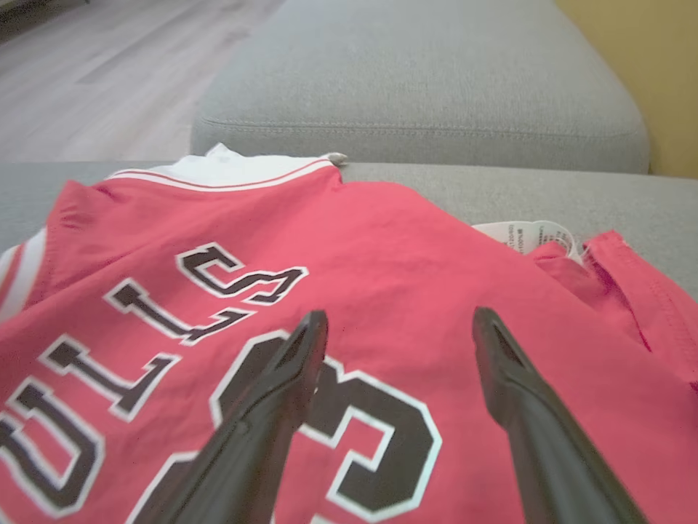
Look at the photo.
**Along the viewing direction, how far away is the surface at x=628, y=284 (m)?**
0.151m

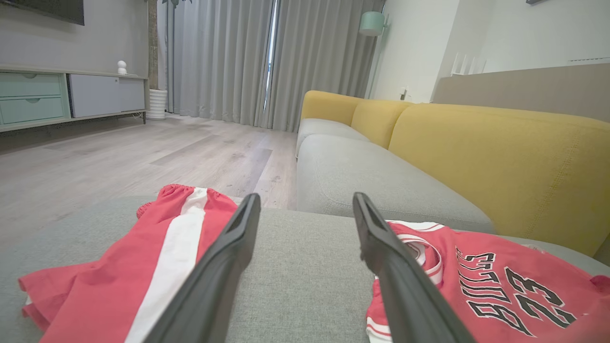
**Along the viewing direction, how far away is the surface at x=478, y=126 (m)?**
0.880m

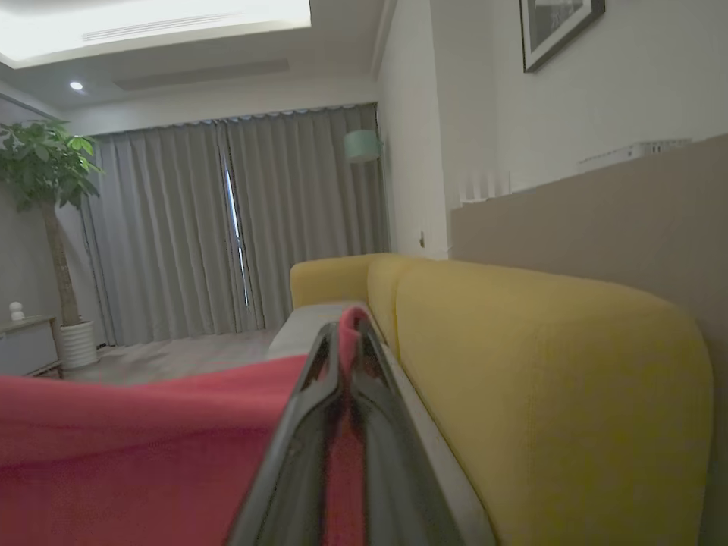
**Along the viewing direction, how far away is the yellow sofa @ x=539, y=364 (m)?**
0.540m

